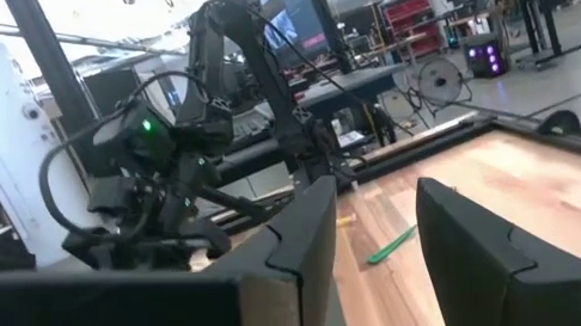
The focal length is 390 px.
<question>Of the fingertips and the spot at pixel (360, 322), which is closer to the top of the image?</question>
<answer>the fingertips</answer>
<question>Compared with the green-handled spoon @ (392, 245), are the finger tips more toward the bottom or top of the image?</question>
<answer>top</answer>
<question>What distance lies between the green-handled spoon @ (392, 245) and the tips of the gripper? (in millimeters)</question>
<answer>426</answer>
